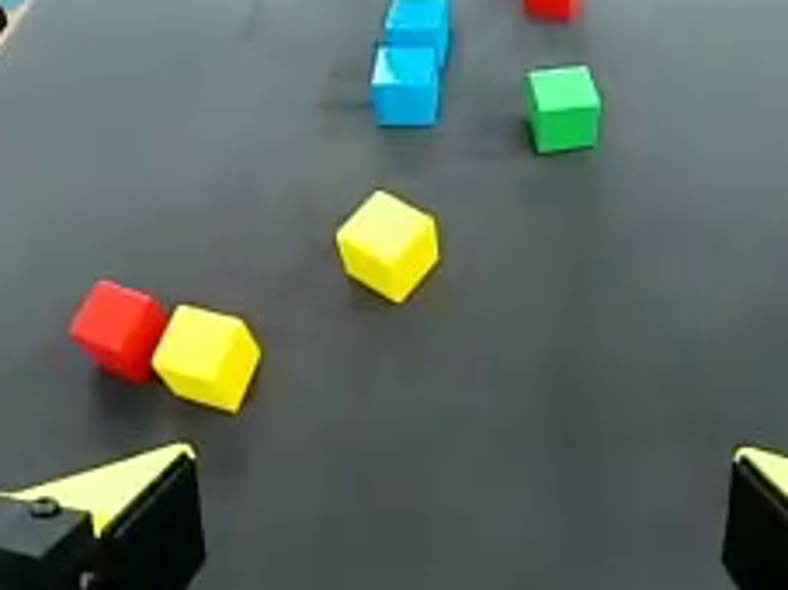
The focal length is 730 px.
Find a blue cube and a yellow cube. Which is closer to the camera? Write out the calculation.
Blue cube: at (407, 81), depth ≈ 37.0 cm
Yellow cube: at (383, 244), depth ≈ 30.5 cm
Depths: 30.5 < 37.0
Closer: yellow cube
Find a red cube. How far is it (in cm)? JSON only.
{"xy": [123, 324], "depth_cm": 28.4}
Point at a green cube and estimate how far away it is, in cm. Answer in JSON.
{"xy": [560, 91], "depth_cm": 35.9}
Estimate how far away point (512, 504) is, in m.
0.26
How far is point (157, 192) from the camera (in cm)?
36.7
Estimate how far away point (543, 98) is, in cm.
35.6
